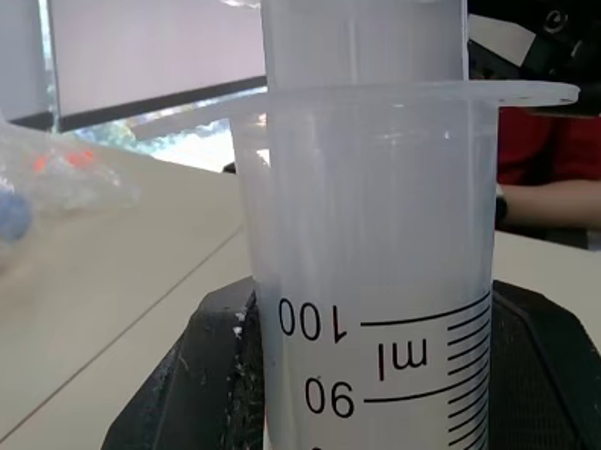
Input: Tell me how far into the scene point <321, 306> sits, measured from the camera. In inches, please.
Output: 3.0
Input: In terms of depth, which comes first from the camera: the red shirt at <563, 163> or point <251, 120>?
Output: point <251, 120>
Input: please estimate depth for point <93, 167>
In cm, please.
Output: 51.7
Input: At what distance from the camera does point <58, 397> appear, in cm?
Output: 32.9
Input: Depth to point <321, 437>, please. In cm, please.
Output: 7.9
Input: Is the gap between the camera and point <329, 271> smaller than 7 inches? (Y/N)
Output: Y.
